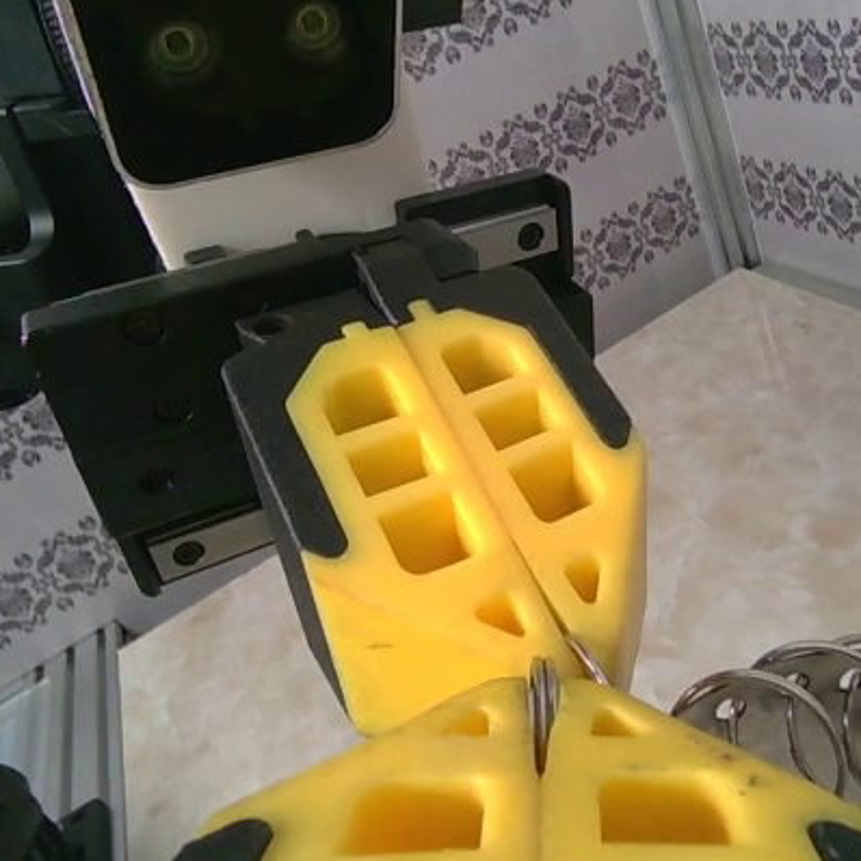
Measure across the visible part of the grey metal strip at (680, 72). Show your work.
True span ~ 4.9 cm
Opposite edges: (662, 78), (712, 64)
Span in the image = sqrt((712 - 662)**2 + (78 - 64)**2) = 52 px
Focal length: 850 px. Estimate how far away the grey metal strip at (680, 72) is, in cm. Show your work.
Distance = focal length * true span / span in the image = 850 * 4.9 / 52 = 80.1 cm
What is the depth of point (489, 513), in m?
0.112
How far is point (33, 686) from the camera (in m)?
0.741
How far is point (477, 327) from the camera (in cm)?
12.9
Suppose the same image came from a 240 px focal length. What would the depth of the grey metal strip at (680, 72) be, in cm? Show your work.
Distance = focal length * true span / span in the image = 240 * 4.9 / 52 = 22.6 cm
